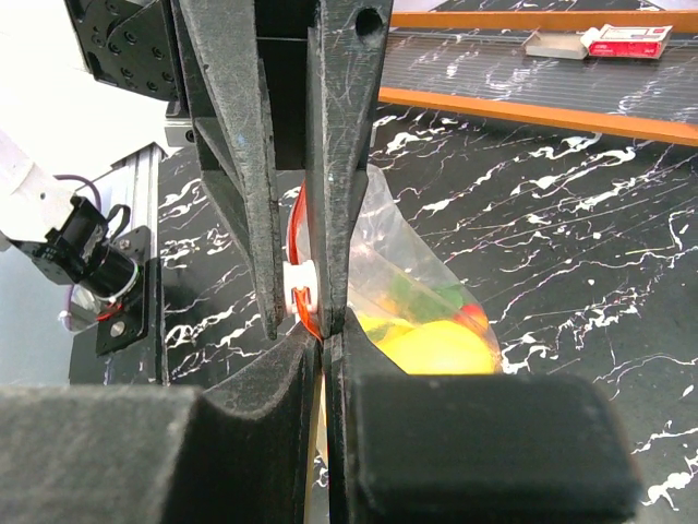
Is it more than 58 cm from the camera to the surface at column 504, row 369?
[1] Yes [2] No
[2] No
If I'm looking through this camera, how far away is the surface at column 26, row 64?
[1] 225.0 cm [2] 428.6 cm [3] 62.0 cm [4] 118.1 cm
[3] 62.0 cm
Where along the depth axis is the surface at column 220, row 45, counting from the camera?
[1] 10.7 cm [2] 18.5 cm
[1] 10.7 cm
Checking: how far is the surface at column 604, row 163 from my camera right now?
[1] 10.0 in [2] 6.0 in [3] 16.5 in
[3] 16.5 in
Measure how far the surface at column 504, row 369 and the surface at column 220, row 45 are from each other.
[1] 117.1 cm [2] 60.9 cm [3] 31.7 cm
[3] 31.7 cm
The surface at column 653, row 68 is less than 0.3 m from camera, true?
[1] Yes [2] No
[2] No
